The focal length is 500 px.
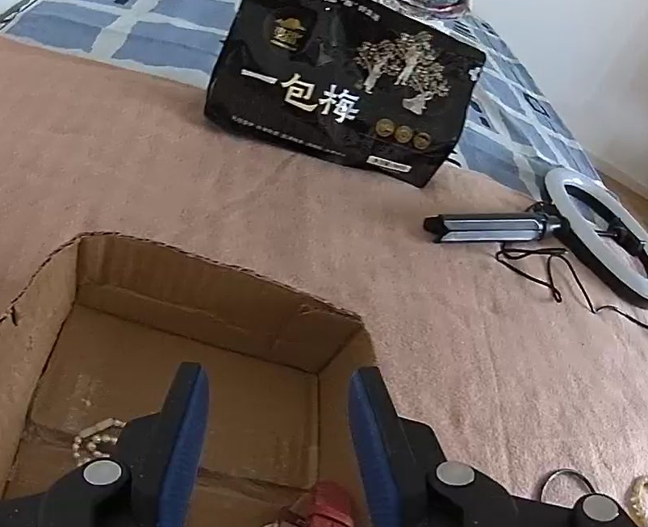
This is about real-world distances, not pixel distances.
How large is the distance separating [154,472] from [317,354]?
21.2 cm

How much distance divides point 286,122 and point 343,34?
94mm

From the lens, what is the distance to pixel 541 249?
0.52 meters

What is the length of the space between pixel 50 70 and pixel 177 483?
0.43 meters

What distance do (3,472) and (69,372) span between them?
0.07 m

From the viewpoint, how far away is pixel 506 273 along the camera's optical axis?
0.47 m

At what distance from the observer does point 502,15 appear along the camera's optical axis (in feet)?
4.71

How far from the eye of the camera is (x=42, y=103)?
0.36 meters

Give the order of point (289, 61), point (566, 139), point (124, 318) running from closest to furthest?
point (124, 318) → point (289, 61) → point (566, 139)

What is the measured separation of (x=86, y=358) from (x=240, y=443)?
9.5 centimetres

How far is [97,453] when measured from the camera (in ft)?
0.70

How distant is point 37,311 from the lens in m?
0.21

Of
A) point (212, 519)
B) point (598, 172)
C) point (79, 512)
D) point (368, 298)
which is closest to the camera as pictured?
point (79, 512)

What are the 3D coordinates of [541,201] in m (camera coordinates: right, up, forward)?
(0.301, 0.083, 0.639)

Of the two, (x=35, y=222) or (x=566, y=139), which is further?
(x=566, y=139)

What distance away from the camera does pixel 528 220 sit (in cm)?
50.5

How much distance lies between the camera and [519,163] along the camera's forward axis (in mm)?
694

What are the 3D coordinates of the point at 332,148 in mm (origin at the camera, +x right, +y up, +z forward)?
(8, 104, 446)

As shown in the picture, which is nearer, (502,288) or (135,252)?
(135,252)

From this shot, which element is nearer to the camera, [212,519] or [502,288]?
[212,519]

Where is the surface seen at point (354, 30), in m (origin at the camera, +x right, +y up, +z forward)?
(0.030, 0.201, 0.399)

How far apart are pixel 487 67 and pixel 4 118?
3.235ft

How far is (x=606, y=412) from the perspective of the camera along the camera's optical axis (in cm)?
39.8
